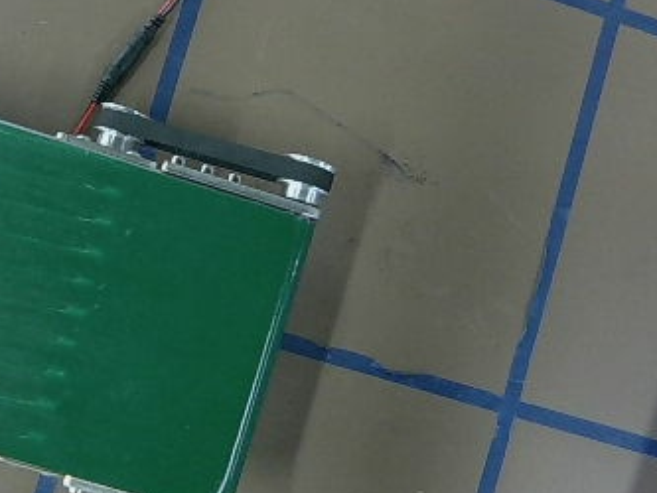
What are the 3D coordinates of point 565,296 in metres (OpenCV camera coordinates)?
(0.137, 0.029, 0.542)

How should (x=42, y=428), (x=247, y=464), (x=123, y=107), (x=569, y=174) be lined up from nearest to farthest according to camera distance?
1. (x=42, y=428)
2. (x=123, y=107)
3. (x=247, y=464)
4. (x=569, y=174)

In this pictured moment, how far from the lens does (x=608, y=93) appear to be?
550 millimetres

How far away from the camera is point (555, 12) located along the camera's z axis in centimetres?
54.4

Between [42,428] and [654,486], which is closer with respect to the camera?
[42,428]

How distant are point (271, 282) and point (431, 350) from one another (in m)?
0.130

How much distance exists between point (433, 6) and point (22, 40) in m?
0.231

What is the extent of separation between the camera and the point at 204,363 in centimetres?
43.1

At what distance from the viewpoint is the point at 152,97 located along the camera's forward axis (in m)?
0.497

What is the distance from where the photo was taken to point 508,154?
0.537m

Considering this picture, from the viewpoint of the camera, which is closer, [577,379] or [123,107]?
[123,107]

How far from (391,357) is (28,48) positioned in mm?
264

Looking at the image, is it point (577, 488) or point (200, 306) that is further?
point (577, 488)

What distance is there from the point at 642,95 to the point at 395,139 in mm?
152

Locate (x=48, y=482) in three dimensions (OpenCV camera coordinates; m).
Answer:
(-0.152, 0.128, 0.484)

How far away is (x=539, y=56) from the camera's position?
0.542 meters

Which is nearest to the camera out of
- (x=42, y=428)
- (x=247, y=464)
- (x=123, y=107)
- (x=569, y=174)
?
(x=42, y=428)

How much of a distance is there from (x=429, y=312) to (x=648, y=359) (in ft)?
0.445

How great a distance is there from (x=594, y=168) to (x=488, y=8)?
0.112 m

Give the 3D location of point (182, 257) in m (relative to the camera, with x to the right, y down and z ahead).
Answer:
(-0.069, 0.005, 0.430)

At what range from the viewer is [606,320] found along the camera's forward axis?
21.53 inches

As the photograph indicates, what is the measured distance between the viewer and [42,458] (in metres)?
0.413

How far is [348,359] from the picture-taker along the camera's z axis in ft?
1.695
